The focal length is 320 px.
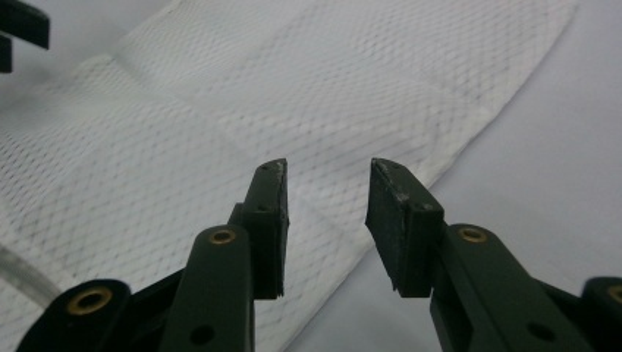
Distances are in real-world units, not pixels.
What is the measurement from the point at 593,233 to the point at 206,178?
189mm

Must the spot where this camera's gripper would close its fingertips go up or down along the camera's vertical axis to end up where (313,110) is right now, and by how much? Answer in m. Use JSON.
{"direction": "up", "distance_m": 0.049}

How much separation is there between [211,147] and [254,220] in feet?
0.439

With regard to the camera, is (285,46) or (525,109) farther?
(285,46)

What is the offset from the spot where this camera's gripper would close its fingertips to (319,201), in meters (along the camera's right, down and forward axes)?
(-0.004, 0.005, 0.055)

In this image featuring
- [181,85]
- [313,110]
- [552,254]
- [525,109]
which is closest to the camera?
[552,254]

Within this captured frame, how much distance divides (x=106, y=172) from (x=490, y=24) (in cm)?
25.9

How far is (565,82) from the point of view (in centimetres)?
16.4

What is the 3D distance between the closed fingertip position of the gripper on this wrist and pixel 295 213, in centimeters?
5.9

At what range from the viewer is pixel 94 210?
19.3 centimetres

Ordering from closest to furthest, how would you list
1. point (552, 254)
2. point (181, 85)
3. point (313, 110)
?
point (552, 254) < point (313, 110) < point (181, 85)

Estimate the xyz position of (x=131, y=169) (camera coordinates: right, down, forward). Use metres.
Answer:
(-0.114, -0.005, 0.202)

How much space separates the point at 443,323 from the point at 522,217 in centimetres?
9.8

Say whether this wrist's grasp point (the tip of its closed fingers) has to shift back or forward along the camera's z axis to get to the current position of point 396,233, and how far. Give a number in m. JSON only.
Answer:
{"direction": "back", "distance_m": 0.031}

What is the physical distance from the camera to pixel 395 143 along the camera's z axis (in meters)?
0.173

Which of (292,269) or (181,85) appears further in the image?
(181,85)

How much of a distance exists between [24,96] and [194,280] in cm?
34.0

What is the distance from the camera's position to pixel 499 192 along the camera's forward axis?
0.147m

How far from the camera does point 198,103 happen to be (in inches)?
8.70

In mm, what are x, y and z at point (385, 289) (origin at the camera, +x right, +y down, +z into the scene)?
(33, 50, 140)

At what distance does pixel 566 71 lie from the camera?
6.57 inches

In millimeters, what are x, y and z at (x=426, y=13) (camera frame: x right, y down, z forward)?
(78, -109, 212)

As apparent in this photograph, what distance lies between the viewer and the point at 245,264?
0.207 feet

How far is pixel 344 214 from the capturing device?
16.1 centimetres

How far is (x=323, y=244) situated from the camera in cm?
15.6

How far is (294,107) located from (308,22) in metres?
0.080

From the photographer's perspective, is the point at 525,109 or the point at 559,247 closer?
the point at 559,247
